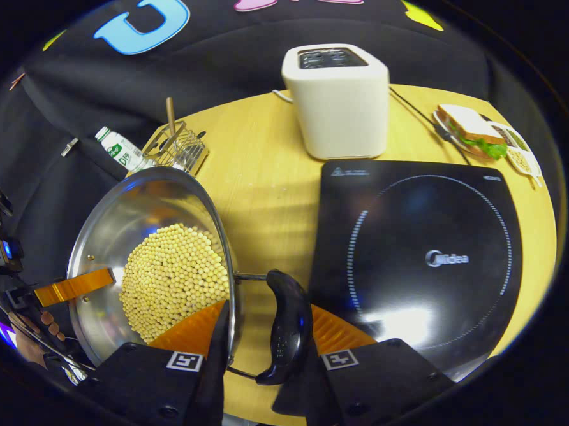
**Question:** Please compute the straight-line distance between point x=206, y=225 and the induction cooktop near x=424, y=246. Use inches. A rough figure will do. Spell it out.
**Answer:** Nine inches

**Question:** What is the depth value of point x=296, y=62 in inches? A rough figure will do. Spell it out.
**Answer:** Eight inches

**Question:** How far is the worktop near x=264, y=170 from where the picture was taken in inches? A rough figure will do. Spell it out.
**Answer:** Fourteen inches

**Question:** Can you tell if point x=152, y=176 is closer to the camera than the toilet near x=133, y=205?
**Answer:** Not in view

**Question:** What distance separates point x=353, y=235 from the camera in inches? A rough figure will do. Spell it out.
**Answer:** Eight inches

